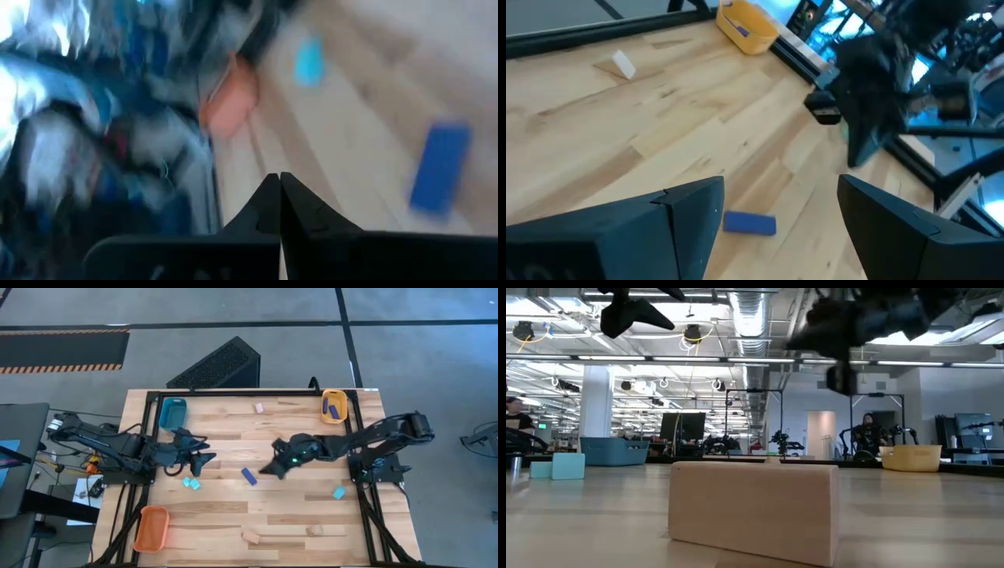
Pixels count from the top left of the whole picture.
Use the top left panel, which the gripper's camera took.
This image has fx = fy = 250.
In real life, the blue block at (440, 168) is about 7.3cm long.
The camera is separated from the blue block at (440, 168) by 19.8cm.
